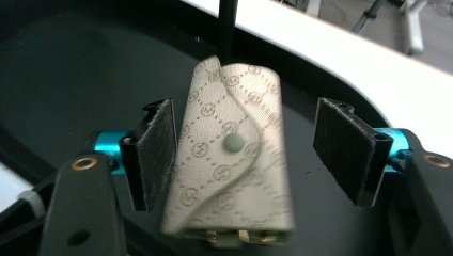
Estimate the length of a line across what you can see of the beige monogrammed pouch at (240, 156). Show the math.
True size ~ 5.4 cm
Edge pixels: (179, 144), (286, 166)
Apparent size = sqrt((286 - 179)**2 + (166 - 144)**2) = 109 px
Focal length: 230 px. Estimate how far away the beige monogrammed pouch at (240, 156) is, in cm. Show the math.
Distance from the camera = focal length * true size / apparent size = 230 * 5.4 / 109 = 11.4 cm
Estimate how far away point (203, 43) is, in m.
0.19
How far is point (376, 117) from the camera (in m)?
0.14
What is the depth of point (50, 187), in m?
0.06
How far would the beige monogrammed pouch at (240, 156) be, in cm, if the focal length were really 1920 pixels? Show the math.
Distance from the camera = focal length * true size / apparent size = 1920 * 5.4 / 109 = 95.1 cm
